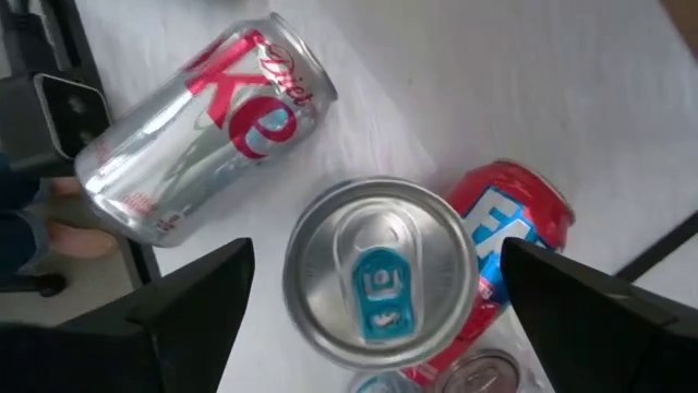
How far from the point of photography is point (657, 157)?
0.23 metres

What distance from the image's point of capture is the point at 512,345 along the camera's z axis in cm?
23.8

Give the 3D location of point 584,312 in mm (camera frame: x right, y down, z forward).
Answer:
(52, 26, 78)

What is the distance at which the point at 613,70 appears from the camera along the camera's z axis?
22.9cm

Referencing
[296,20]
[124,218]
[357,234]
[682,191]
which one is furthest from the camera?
[682,191]

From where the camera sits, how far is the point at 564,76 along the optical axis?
0.745ft

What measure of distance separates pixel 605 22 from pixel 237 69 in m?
0.23

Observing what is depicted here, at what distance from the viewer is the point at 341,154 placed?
0.22m

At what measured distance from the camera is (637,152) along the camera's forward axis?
0.766 ft

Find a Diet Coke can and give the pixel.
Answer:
(207, 124)

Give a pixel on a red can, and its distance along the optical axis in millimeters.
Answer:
[513, 213], 166 millimeters

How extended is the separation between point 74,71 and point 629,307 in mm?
262

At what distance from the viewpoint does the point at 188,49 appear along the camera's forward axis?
0.21 meters

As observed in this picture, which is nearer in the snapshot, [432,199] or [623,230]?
[432,199]

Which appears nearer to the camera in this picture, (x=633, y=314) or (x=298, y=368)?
(x=633, y=314)

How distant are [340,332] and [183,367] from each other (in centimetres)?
4.0

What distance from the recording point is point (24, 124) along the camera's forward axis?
6.42 inches

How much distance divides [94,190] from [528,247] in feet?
0.56

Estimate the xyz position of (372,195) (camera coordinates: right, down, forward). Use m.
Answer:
(0.006, 0.000, 0.092)
